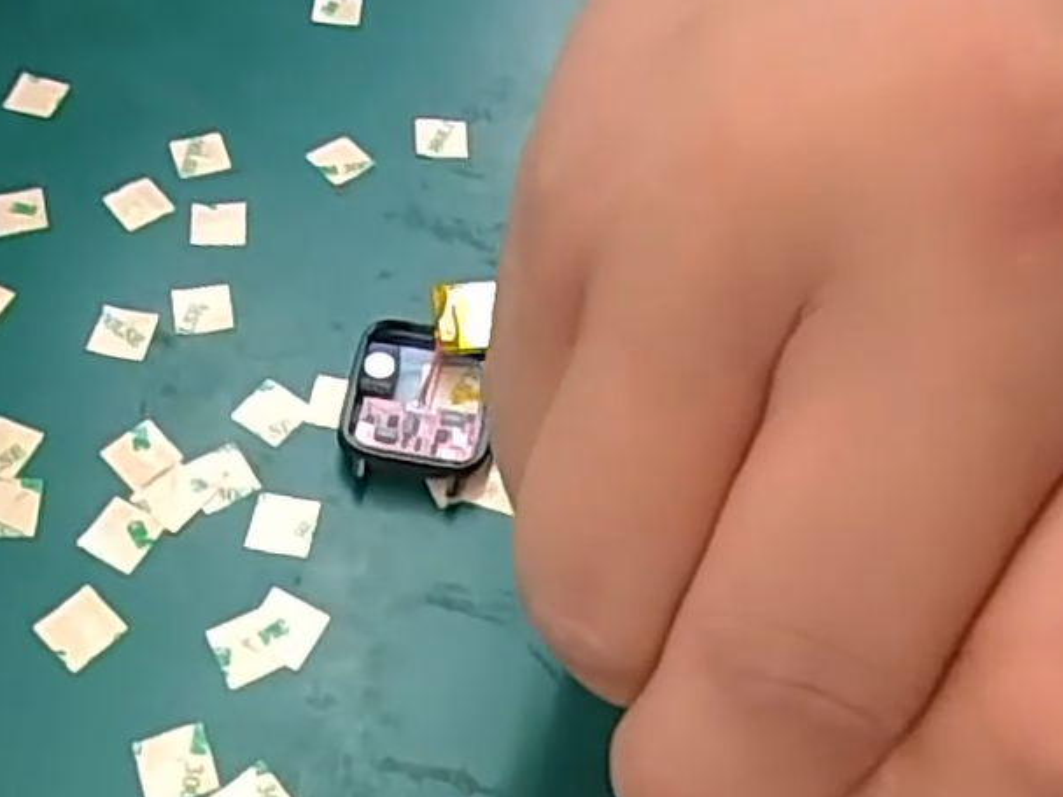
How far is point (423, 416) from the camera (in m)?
0.290
